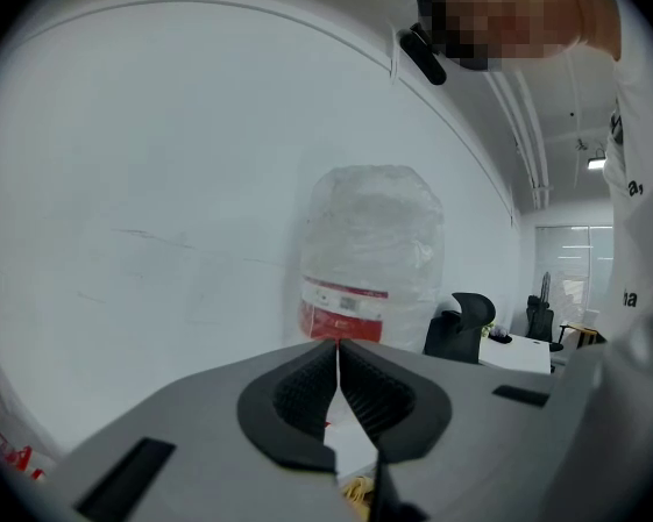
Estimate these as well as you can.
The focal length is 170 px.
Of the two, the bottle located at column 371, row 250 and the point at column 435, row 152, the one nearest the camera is the bottle located at column 371, row 250.
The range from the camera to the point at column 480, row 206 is 0.94 m.
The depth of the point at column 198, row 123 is 0.28 m.
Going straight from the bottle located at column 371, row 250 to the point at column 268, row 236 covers 0.24 m.
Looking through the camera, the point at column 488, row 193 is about 1.06 m away.
